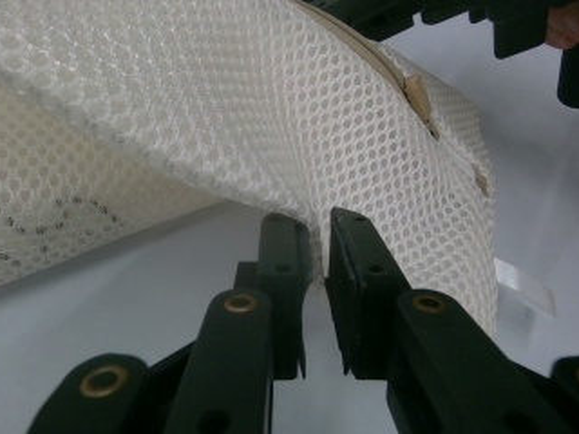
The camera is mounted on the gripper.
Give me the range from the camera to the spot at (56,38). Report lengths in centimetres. 7 centimeters
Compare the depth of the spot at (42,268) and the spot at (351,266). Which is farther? the spot at (42,268)
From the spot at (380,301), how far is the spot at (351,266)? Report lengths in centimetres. 1 centimeter
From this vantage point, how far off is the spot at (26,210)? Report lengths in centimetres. 10 centimeters
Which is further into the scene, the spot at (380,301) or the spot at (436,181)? the spot at (436,181)
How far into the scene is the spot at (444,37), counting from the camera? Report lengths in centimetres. 27 centimeters
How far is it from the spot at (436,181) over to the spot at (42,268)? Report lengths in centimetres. 13 centimeters
